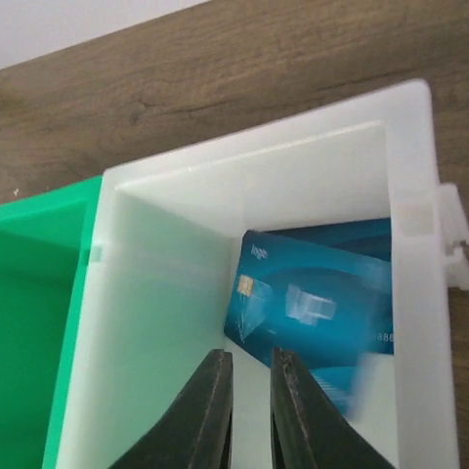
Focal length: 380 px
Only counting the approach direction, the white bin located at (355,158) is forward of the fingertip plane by 4 centimeters.
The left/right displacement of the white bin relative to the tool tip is 3 centimeters to the right.
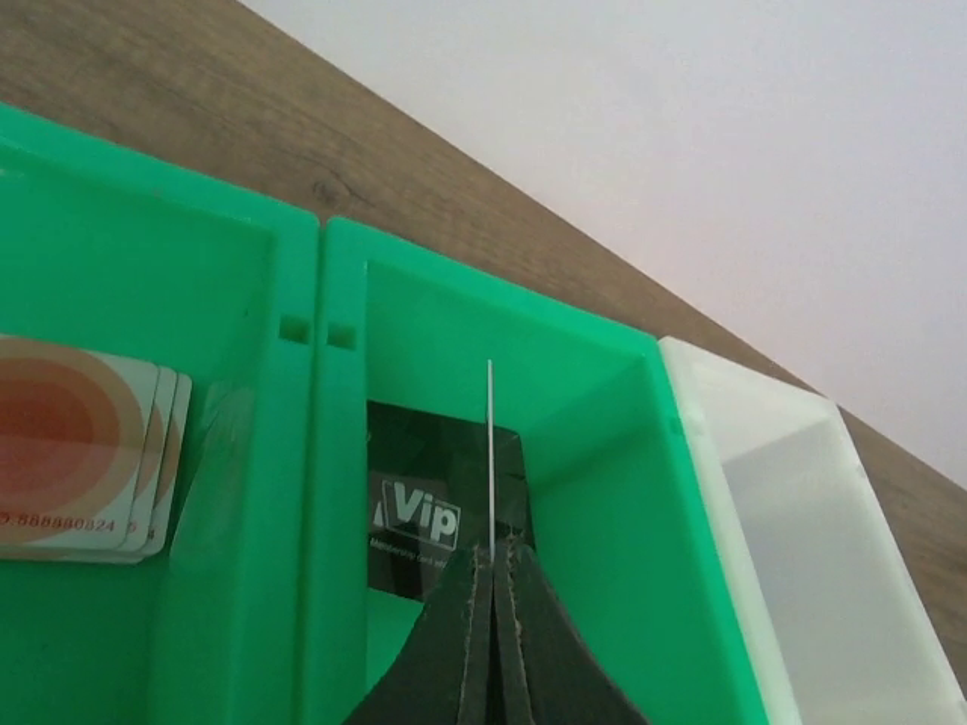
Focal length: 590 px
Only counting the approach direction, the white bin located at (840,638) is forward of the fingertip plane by 10 centimeters.
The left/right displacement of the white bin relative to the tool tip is 14 centimeters to the right.
